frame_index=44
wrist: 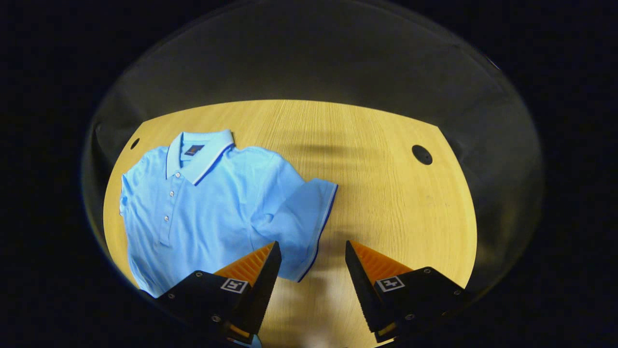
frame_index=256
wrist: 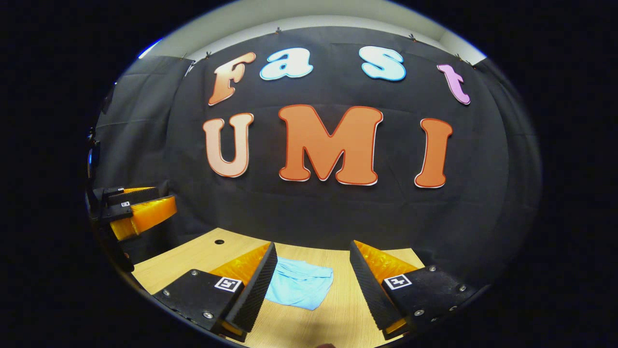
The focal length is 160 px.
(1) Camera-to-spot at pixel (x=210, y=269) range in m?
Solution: From the lens, the spot at pixel (x=210, y=269) is about 0.40 m away.
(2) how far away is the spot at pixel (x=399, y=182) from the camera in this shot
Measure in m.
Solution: From the look of it, the spot at pixel (x=399, y=182) is 0.50 m from the camera.
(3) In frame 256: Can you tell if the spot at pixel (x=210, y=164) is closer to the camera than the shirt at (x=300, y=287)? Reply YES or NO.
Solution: NO
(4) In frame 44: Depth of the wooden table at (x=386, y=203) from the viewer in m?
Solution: The camera is separated from the wooden table at (x=386, y=203) by 0.18 m.
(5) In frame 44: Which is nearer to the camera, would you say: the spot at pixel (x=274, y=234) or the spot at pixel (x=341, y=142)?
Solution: Between the spot at pixel (x=274, y=234) and the spot at pixel (x=341, y=142), the lens is nearest to the spot at pixel (x=274, y=234).
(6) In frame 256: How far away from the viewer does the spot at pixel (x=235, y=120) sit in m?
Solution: Along the camera's viewing axis, the spot at pixel (x=235, y=120) is 0.59 m out.
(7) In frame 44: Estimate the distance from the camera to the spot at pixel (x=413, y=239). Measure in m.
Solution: Relative to the camera, the spot at pixel (x=413, y=239) sits at a depth of 0.15 m.
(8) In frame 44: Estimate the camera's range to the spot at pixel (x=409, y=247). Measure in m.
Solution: The spot at pixel (x=409, y=247) sits 0.15 m from the camera.
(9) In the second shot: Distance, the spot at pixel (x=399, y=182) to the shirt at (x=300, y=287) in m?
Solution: The distance of the spot at pixel (x=399, y=182) from the shirt at (x=300, y=287) is about 0.54 m.
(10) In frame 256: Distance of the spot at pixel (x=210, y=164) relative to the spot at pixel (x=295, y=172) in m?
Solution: The straight-line distance between the spot at pixel (x=295, y=172) and the spot at pixel (x=210, y=164) is 0.47 m.
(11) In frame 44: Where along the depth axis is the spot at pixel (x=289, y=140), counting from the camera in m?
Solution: The picture puts the spot at pixel (x=289, y=140) at a depth of 0.24 m.
